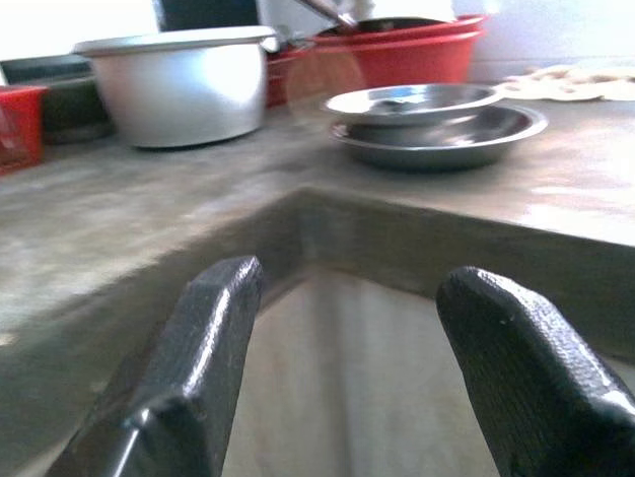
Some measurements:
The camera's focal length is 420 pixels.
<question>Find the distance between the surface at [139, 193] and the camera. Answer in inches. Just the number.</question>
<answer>14.8</answer>
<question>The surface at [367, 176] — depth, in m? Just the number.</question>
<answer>0.352</answer>
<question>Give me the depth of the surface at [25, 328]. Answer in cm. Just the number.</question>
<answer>21.3</answer>
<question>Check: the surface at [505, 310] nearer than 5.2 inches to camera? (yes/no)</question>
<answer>Yes</answer>
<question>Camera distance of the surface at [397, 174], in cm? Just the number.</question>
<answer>34.6</answer>
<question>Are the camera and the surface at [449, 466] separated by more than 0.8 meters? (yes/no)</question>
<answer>No</answer>
